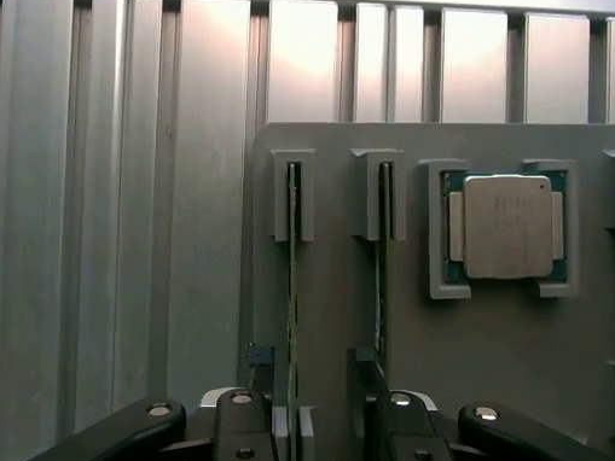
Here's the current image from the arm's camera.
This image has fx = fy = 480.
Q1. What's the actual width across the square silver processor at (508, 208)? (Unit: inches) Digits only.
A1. 1.5

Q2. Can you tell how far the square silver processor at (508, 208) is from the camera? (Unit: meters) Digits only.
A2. 0.197

